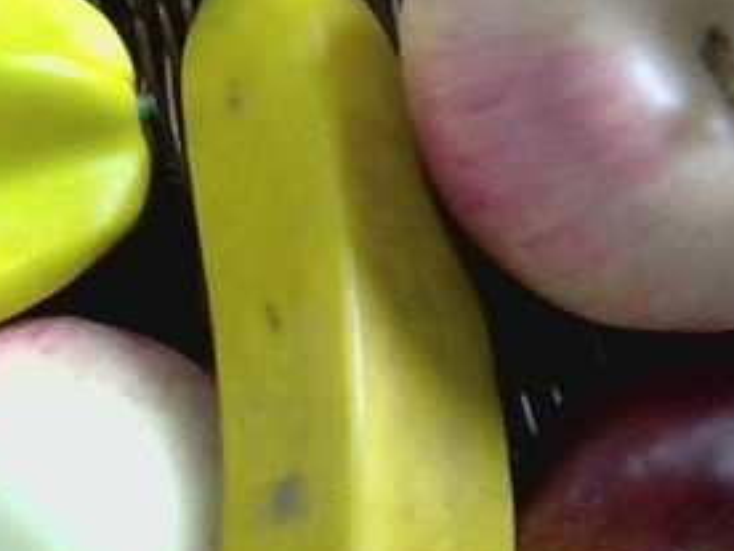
**How far is it from the pink apple seen at <716, 17> over to pixel <139, 342>?**
9.7 centimetres.

**What's the additional depth of pixel <134, 3> compared with pixel <30, 142>?**
4.8 centimetres.

**how far is pixel <253, 169> from pixel <245, 342> in real life**
2.6 centimetres.

**How far from the camera would you say pixel <323, 216> is?**
17.2 centimetres.

**Calculate the distance from pixel <134, 3> to pixel <652, 286>.**
11.6 centimetres.

